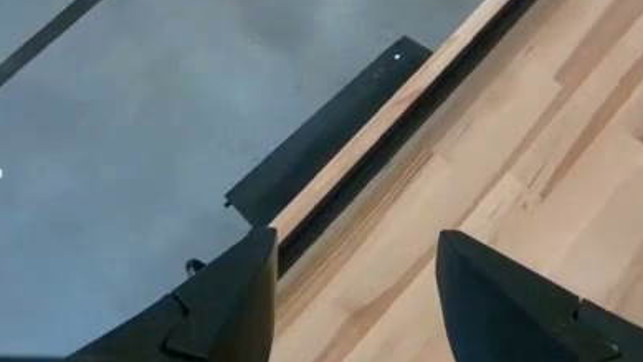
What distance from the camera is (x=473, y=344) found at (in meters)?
0.089

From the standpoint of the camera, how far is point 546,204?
525mm

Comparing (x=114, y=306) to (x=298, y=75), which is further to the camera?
(x=298, y=75)

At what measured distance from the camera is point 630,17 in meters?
0.584

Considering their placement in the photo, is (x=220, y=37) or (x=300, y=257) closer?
(x=300, y=257)

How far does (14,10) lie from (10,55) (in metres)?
0.177

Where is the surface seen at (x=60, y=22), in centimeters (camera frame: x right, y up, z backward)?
(-85.7, 52.1, -172.5)

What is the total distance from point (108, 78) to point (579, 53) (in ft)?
4.666

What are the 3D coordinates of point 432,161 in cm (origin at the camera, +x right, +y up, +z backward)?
(11.4, 2.1, -55.1)

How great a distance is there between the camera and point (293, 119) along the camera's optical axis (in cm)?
153.1

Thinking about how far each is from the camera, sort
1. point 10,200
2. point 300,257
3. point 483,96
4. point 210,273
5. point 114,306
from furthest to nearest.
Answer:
point 10,200 > point 114,306 > point 483,96 > point 300,257 > point 210,273

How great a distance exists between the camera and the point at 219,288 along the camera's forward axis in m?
0.078

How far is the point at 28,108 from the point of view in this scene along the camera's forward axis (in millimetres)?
1623

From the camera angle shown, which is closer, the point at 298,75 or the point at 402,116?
the point at 402,116

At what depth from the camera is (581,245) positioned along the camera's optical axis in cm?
50.9

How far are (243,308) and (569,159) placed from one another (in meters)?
0.534

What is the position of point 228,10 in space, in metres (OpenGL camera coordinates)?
(-0.293, 0.540, -1.676)

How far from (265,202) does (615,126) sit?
54.9 centimetres

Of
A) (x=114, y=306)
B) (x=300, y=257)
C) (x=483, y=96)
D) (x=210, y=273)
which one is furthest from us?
(x=114, y=306)

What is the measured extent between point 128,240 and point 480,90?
1.151 m

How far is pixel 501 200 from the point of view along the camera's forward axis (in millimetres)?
531

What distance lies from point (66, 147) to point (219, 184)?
48.5cm

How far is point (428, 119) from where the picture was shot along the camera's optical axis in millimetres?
566
